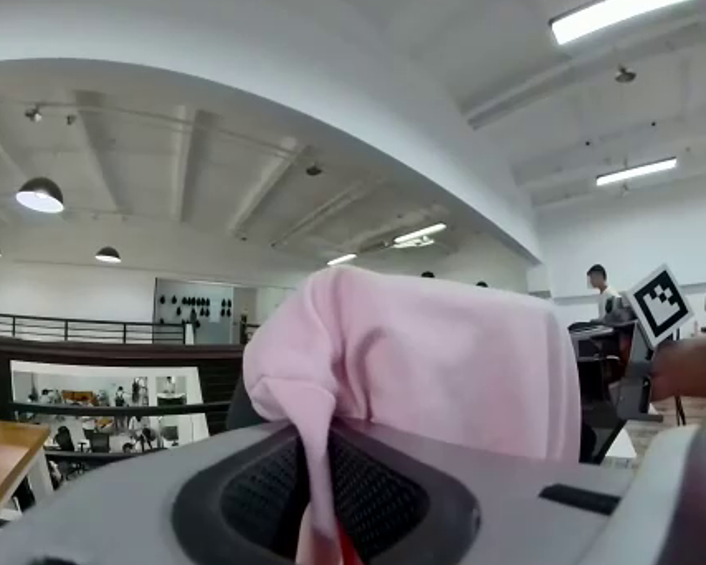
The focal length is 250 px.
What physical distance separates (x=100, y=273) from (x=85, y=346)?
21.327 ft

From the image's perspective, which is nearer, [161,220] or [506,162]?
[506,162]

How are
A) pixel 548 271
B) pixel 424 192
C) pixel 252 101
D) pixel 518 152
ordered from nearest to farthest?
pixel 252 101 → pixel 424 192 → pixel 518 152 → pixel 548 271

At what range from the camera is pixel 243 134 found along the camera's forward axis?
3.14 meters

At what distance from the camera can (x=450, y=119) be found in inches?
99.82

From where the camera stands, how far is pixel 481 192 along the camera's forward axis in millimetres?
2679

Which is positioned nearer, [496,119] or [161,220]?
[496,119]

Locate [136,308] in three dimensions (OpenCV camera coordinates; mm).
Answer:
(-5404, 593, 4865)

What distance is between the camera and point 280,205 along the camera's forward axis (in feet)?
17.65

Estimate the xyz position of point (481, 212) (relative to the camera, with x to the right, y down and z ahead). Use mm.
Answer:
(1384, -751, 2548)

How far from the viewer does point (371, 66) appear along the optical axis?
1.79 meters

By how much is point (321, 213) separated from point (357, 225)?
3.693ft

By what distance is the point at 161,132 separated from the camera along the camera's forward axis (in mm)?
2778

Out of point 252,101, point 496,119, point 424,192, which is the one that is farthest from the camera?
point 496,119

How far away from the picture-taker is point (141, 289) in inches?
196.63

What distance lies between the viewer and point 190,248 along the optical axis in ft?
18.76

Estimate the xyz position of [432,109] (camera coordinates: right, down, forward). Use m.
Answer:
(0.853, -1.768, 2.295)

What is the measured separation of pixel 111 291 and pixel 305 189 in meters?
5.39

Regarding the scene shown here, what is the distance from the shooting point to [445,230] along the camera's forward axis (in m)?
5.65

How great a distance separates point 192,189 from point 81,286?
12.646 feet

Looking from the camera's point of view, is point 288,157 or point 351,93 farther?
point 288,157

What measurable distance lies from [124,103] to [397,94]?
3276 mm

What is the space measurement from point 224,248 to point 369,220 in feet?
13.01
